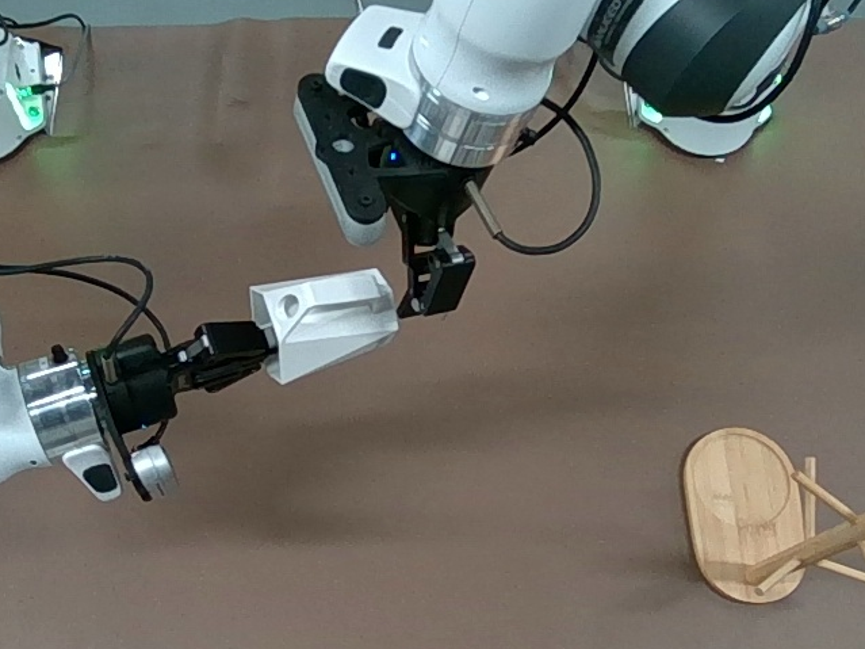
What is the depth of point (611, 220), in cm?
124.9
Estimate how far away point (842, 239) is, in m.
1.232
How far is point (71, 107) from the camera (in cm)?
133.8
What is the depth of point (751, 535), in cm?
107.0
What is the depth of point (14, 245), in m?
1.258
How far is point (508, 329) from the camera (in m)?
1.190
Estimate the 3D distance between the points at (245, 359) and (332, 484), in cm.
40.2
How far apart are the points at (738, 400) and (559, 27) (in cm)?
81.4
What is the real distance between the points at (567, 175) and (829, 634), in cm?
69.5
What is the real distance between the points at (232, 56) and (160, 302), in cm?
42.7
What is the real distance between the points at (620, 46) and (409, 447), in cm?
67.4
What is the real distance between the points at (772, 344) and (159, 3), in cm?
201.4
